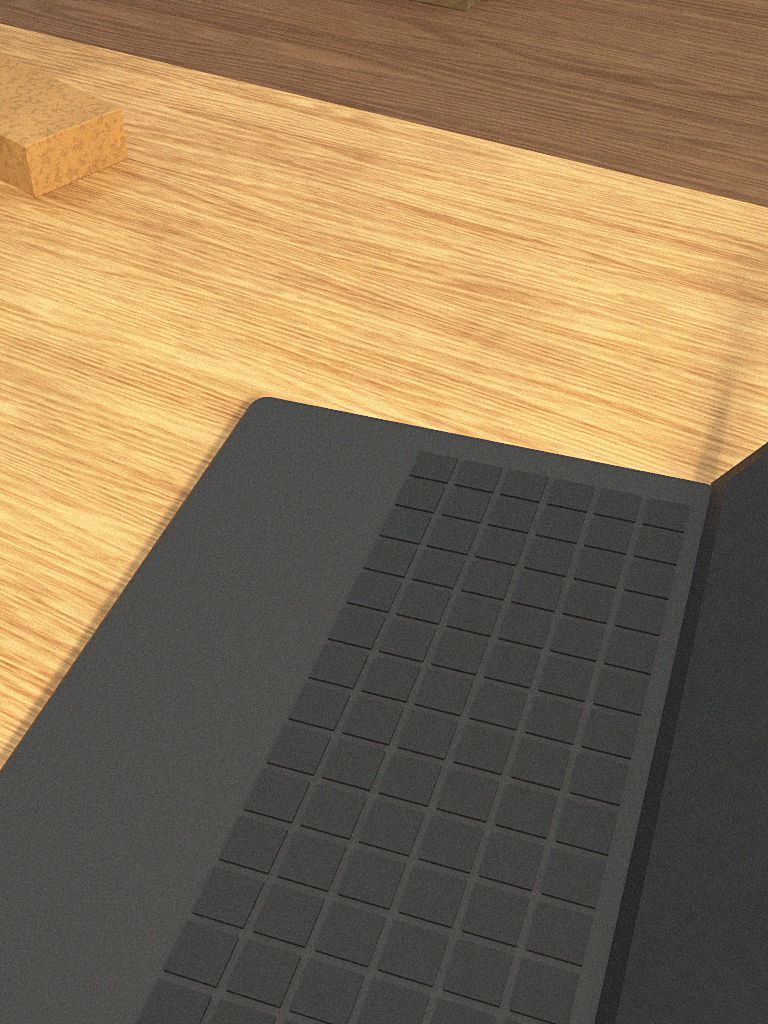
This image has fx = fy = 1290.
pixel (x=613, y=800) to the laptop at (x=407, y=748) dist: 6.7 centimetres
nearest pick (pixel (x=602, y=48), the laptop at (x=407, y=748)): the laptop at (x=407, y=748)
Euclidean distance pixel (x=186, y=704) to pixel (x=683, y=996): 18.9 centimetres
